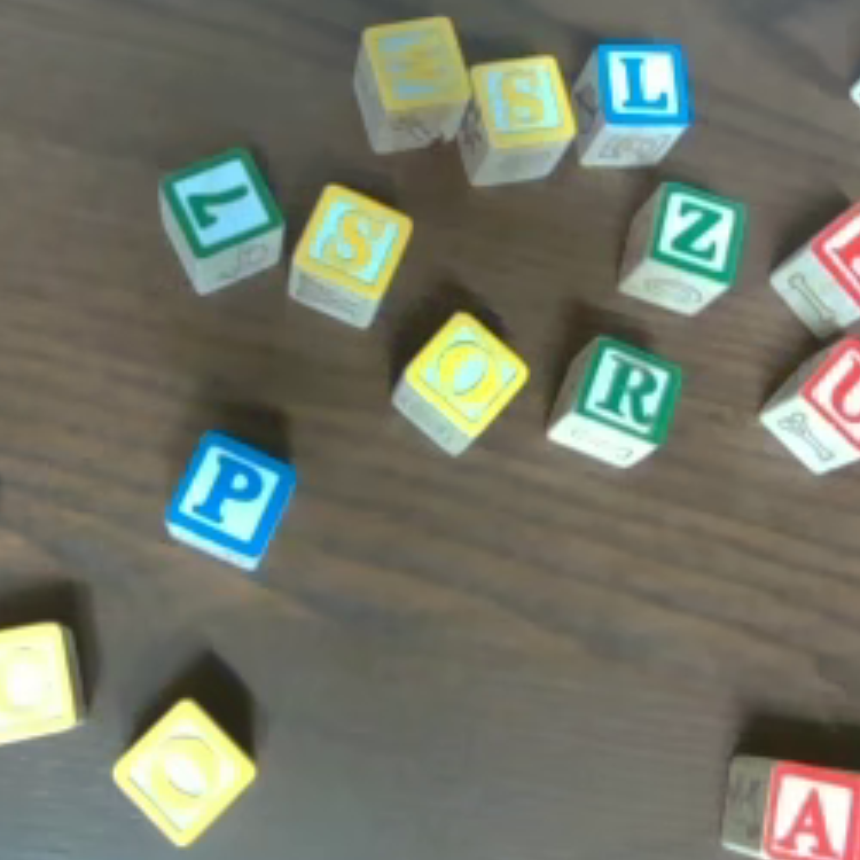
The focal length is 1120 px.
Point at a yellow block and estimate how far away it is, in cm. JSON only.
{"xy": [184, 775], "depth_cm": 31.1}
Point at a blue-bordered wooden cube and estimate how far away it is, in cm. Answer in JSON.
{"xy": [235, 486], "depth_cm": 32.8}
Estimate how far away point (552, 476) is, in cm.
37.4
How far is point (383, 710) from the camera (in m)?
0.351
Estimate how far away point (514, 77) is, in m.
0.367
